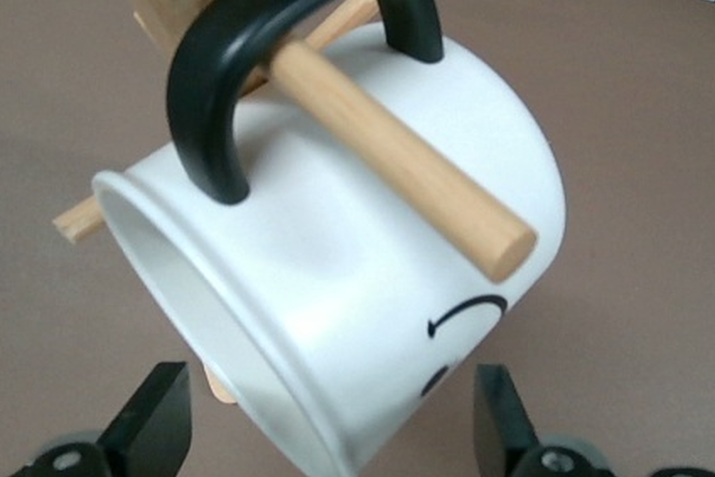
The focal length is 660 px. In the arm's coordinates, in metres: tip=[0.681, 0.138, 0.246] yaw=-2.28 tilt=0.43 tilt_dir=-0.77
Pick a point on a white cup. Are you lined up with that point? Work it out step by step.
White cup: pixel (322, 300)
Going straight down, the gripper lands at: (330, 412)
Gap right in the picture ≈ 0.000 m
Gap up in the picture ≈ 0.021 m
Picture right, in the arm's axes = (cos(yaw), sin(yaw)) = (cos(-2.28), sin(-2.28)) = (-0.651, -0.759)
Picture up, in the arm's axes = (-sin(yaw), cos(yaw)) = (0.759, -0.651)
Move = gap right × picture right + gap up × picture up = 0.000 × (-0.651, -0.759) + 0.021 × (0.759, -0.651) = (0.016, -0.014) m
Target = tip + move = (0.681, 0.138) + (0.016, -0.014) = (0.697, 0.124) m
Length of the move = √(0.016² + (-0.014)²) = 0.021 m
Lined up (within 0.02 m)? 0.021 ≥ 0.02, so no
